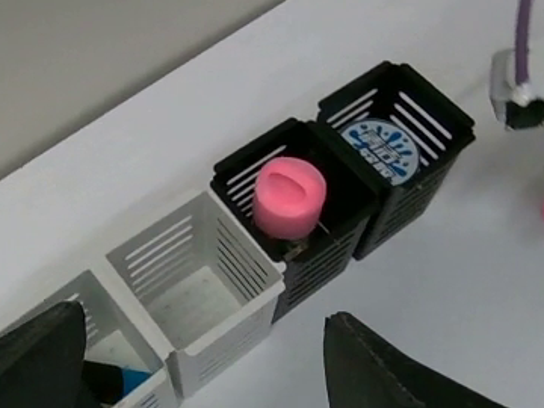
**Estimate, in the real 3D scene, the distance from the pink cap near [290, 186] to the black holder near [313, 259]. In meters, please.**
That's roughly 0.05 m.

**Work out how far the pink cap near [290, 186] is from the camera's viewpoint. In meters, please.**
It's roughly 0.34 m from the lens.

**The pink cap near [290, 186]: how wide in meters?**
Looks like 0.04 m.

